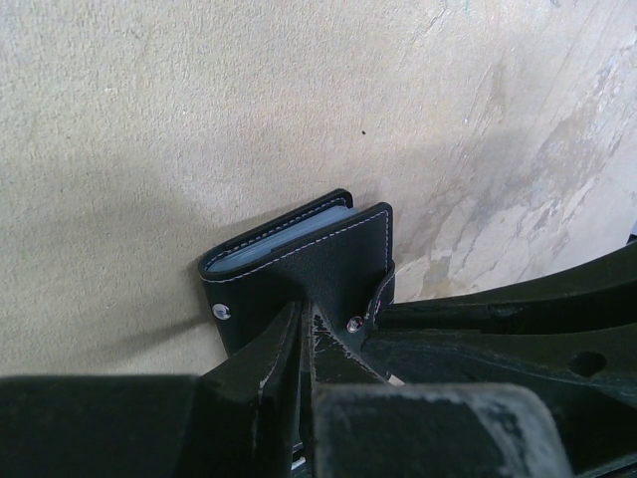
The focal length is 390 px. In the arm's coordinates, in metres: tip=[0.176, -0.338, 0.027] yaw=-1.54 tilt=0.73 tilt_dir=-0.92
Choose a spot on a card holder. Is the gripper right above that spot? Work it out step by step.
Card holder: at (336, 266)
Going straight down, the gripper lands at: (277, 287)
Error right in the image ≈ 0.017 m
Error up in the image ≈ 0.011 m
Image right, in the arm's axes = (cos(yaw), sin(yaw)) = (cos(-1.54), sin(-1.54)) = (0.031, -1.000)
Image up, in the arm's axes = (-sin(yaw), cos(yaw)) = (1.000, 0.031)
Move = error right × image right + error up × image up = 0.017 × (0.031, -1.000) + 0.011 × (1.000, 0.031) = (0.012, -0.017) m
Goal = tip + move = (0.176, -0.338) + (0.012, -0.017) = (0.188, -0.355) m
Length of the move = √(0.012² + (-0.017)²) = 0.021 m
Lined up (within 0.02 m)? 0.021 ≥ 0.02, so no
